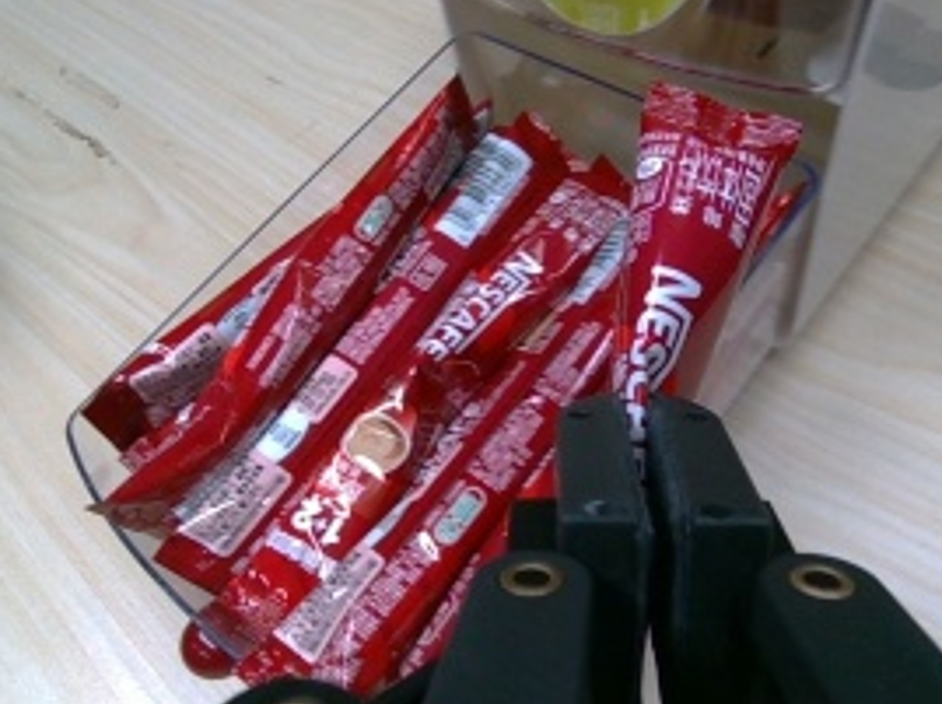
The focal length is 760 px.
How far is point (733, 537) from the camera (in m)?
0.072
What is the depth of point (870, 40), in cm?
15.1
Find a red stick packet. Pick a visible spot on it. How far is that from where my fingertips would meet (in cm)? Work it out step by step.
Where the fingertips would meet: pixel (615, 443), depth ≈ 11.2 cm
Red stick packet: pixel (341, 257), depth ≈ 19.8 cm
Forward = object depth - fingertip depth = 19.8 - 11.2 = 8.6 cm
Right of the fingertips ≈ -6.4 cm
Down from the fingertips ≈ -4.3 cm
Distance = √(forward² + right² + down²) = √(8.6² + (-6.4)² + (-4.3)²) = 11.6 cm
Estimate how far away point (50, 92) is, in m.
0.381
